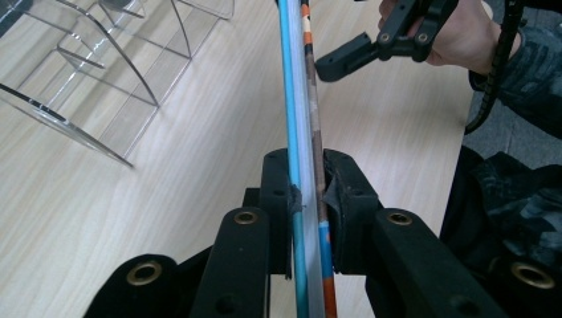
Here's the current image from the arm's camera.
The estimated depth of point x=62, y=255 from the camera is 301 millimetres.
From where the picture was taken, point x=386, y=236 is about 67 millimetres away.
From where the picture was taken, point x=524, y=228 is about 353 millimetres away.
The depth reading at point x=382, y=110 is 377 millimetres.
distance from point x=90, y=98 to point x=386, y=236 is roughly 400 millimetres
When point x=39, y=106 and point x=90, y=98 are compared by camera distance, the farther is point x=90, y=98.
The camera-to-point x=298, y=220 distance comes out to 86 millimetres.
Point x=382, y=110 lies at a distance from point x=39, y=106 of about 351 millimetres.
